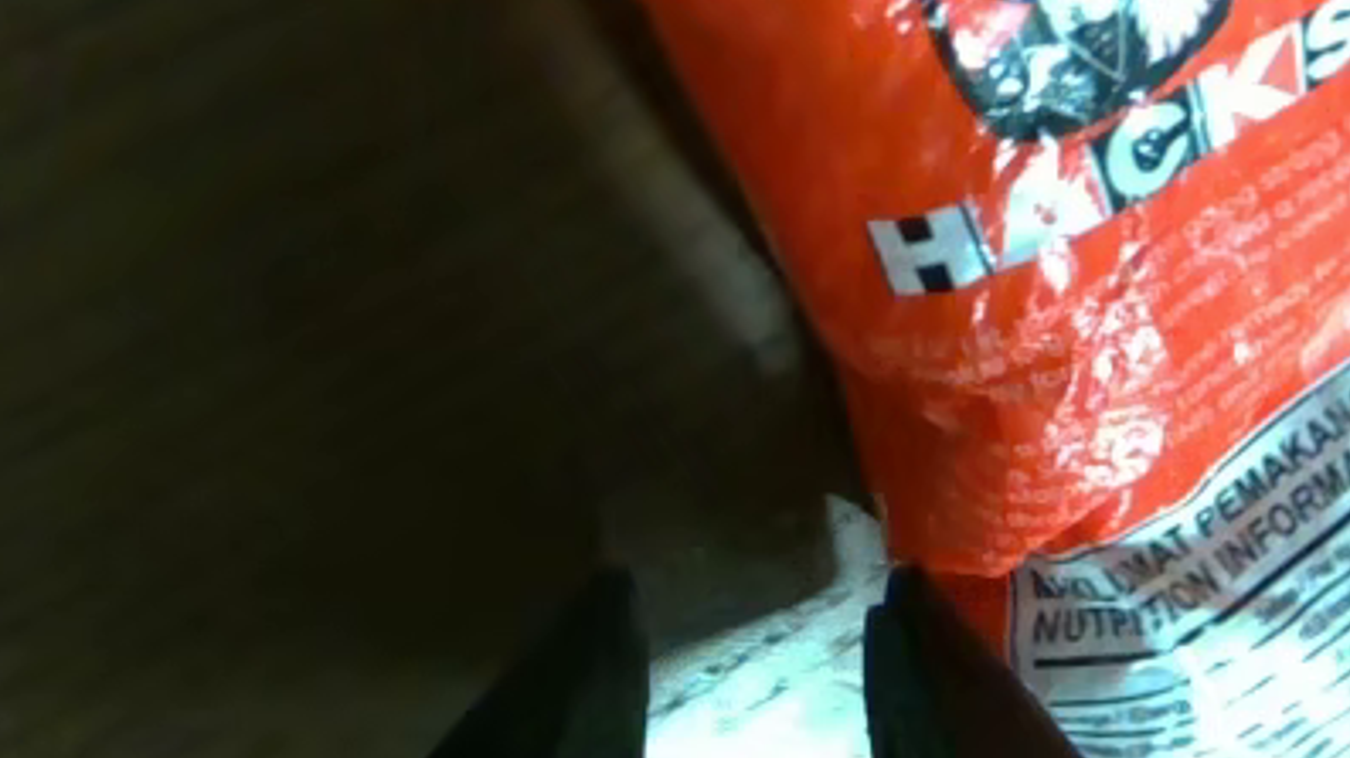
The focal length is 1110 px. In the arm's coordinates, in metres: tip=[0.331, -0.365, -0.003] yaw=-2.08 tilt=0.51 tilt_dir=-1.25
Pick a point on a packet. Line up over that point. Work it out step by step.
Packet: at (1225, 45)
Going straight down, the gripper lands at: (717, 603)
Error right in the picture ≈ 0.020 m
Error up in the picture ≈ 0.048 m
Picture right, in the arm's axes = (cos(yaw), sin(yaw)) = (cos(-2.08), sin(-2.08)) = (-0.487, -0.873)
Picture up, in the arm's axes = (-sin(yaw), cos(yaw)) = (0.873, -0.487)
Move = error right * picture right + error up * picture up = 0.020 * (-0.487, -0.873) + 0.048 * (0.873, -0.487) = (0.032, -0.041) m
New position = tip + move = (0.331, -0.365) + (0.032, -0.041) = (0.363, -0.406) m
Distance to move = sqrt(0.032^2 + (-0.041)^2) = 0.052 m
Lined up before the move (within 0.02 m)? 0.052 >= 0.02, so no
